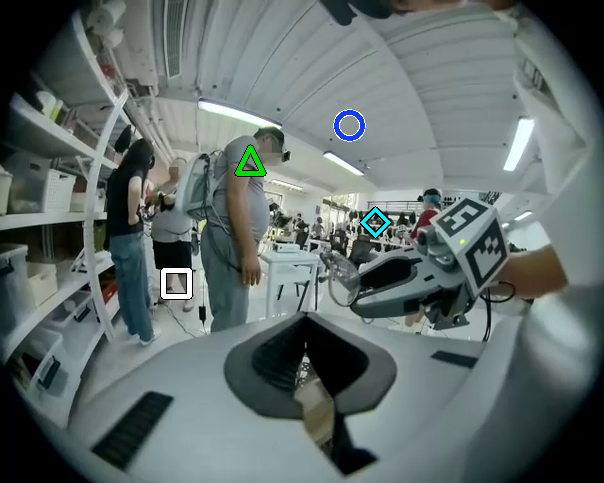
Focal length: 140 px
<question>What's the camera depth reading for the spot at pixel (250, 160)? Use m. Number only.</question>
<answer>0.59</answer>
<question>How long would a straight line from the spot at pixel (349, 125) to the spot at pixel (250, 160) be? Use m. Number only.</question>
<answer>2.26</answer>
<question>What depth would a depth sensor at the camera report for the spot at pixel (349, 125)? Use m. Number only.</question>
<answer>1.88</answer>
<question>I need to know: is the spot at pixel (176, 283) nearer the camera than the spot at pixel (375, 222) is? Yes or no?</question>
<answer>yes</answer>
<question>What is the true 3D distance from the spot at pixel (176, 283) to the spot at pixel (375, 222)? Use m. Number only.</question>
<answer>4.47</answer>
